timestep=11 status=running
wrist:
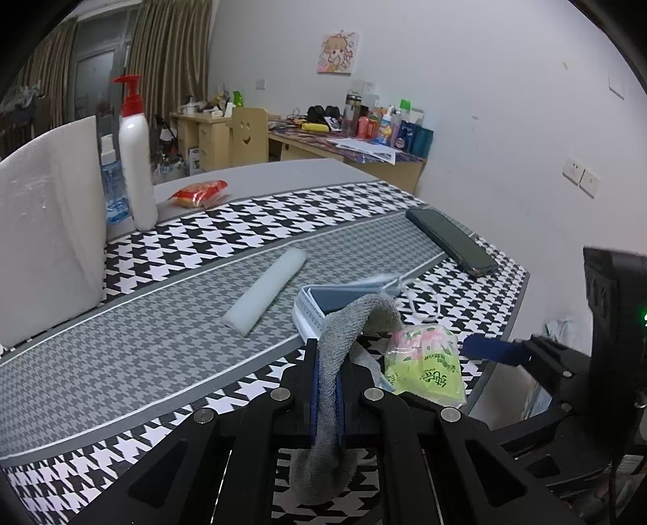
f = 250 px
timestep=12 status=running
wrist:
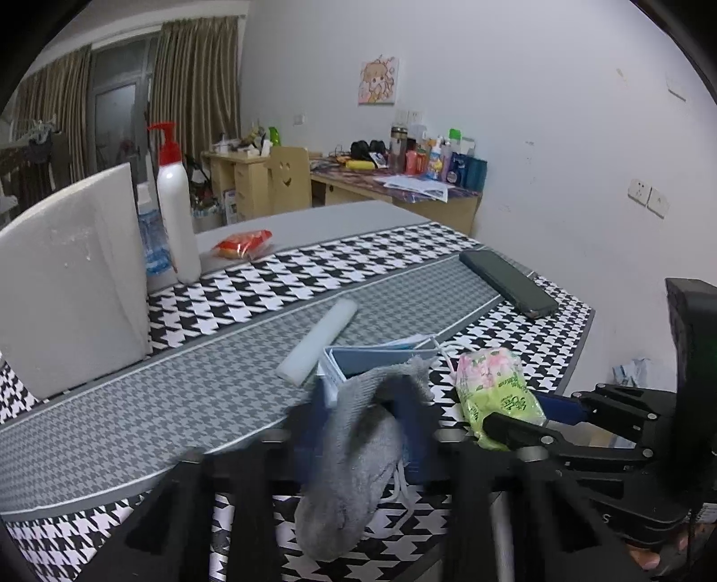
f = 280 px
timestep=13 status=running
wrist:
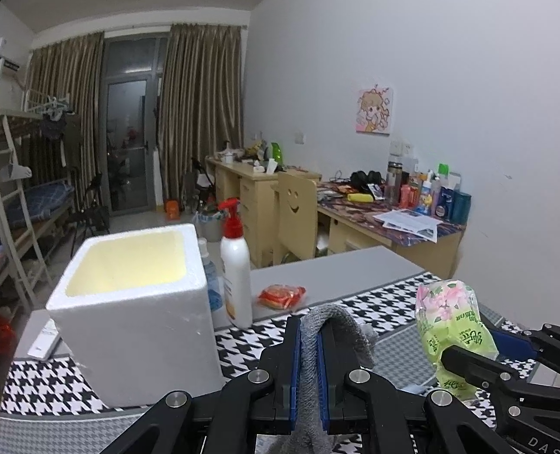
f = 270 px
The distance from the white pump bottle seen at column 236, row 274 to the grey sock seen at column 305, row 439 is 292 mm.
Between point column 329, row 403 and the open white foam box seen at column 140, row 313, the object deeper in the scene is the open white foam box seen at column 140, row 313.
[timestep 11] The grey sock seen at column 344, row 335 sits 101 mm from the camera.
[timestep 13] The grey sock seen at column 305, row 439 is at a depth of 86 mm.
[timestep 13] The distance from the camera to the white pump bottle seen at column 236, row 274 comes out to 369 mm.
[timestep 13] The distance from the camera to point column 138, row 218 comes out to 3314 mm.
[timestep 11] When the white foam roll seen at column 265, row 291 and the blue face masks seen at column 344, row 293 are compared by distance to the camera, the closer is the blue face masks.
